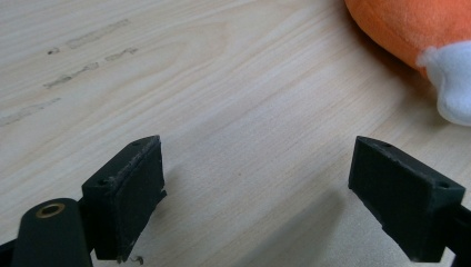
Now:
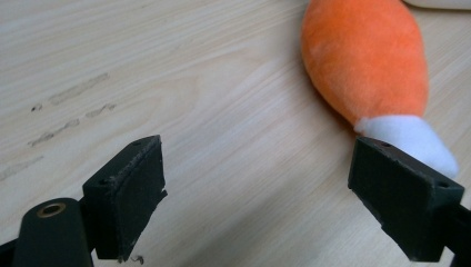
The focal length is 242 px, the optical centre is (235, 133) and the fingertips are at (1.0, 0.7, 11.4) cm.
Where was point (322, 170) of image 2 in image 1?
[374, 117]
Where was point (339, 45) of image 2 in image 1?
out of view
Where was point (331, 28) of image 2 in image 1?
out of view
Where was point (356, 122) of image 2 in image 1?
[418, 56]
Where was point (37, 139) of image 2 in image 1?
[53, 81]
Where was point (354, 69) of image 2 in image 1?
out of view
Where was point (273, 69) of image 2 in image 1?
[310, 15]
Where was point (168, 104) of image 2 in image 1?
[194, 48]
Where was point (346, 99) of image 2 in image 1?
[405, 28]
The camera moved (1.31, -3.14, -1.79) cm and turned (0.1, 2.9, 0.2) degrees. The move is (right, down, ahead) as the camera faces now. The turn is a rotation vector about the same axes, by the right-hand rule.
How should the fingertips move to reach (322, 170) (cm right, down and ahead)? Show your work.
Match in image 1: (374, 117)
Lens distortion: small
Corrected for the turn = (374, 117) rotated by (-0.1, -2.9, -0.2) degrees = (358, 117)
Shift in y = 117 - 170 = -53 px
Pixels from centre = 117 - 133 = -16 px
Depth = (focal length * move down - pixels from centre * move ahead) / shift = (242 * (-3.14) - (-16) * (-1.79)) / (-53) = (-759.88 - 28.64) / (-53) = -788.52 / (-53) = 14.9 cm
Right of the camera = (x - centre x) * depth / focal length = (322 - 235) * 14.9 / 242 = 5.4 cm
Down from the camera = (y - centre y) * depth / focal length = (170 - 133) * 14.9 / 242 = 2.3 cm
Offset = (right, down, depth) - fingertips = (5.4, 2.3, 14.9) - (1.0, 0.7, 11.4) = (4.4, 1.6, 3.5) cm
Between the fingers? no
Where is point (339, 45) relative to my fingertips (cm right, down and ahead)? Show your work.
Match in image 1: out of view, so can't triangulate
Estimated depth ≈ 14.3 cm
Right of the camera = (x - centre x) * depth / focal length = (339 - 235) * 14.3 / 242 = 6.1 cm
Down from the camera = (y - centre y) * depth / focal length = (45 - 133) * 14.3 / 242 = -5.2 cm
Offset = (right, down, depth) - fingertips = (6.1, -5.2, 14.3) - (1.0, 0.7, 11.4) = (5.1, -5.9, 2.9) cm
Between the fingers? no
